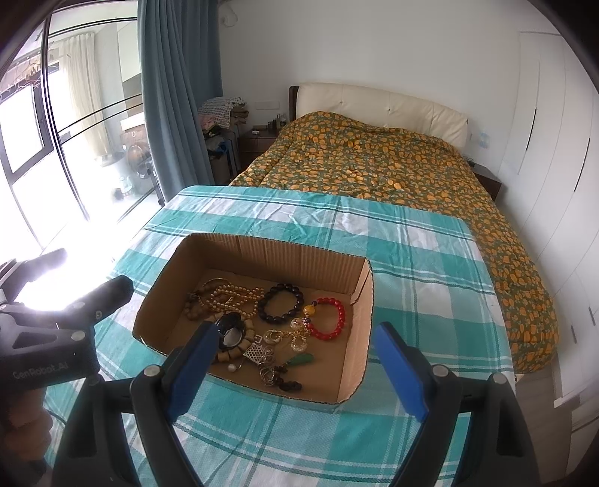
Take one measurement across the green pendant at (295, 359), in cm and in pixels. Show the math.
Real size ≈ 3.9 cm
Edge pixels: (285, 362), (313, 355)
Size in pixels = sqrt((313 - 285)^2 + (362 - 355)^2) = 29 px
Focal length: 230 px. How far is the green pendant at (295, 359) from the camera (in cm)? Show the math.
Distance from the camera = focal length * real size / size in pixels = 230 * 3.9 / 29 = 30.9 cm
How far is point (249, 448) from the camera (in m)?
0.212
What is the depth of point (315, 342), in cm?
31.5
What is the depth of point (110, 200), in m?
2.144
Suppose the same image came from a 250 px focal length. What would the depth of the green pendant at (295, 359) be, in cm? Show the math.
Distance from the camera = focal length * real size / size in pixels = 250 * 3.9 / 29 = 33.6 cm
